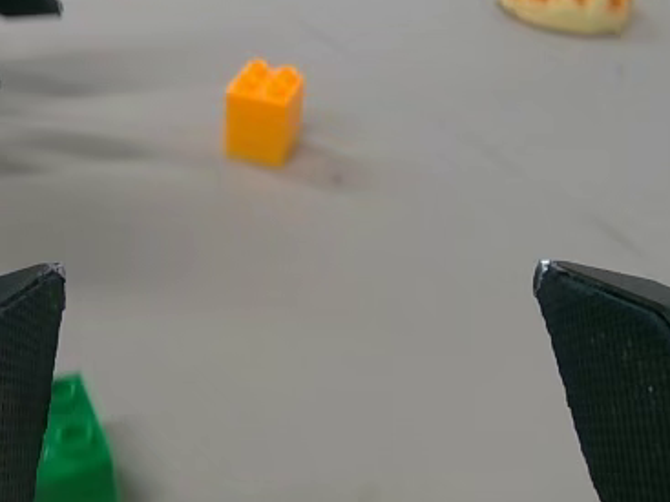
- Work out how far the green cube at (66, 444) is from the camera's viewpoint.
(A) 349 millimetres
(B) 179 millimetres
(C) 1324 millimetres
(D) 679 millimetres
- B
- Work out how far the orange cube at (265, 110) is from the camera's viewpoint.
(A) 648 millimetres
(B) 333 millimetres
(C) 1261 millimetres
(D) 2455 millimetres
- B
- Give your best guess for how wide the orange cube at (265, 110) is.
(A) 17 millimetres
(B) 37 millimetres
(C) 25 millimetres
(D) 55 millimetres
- B
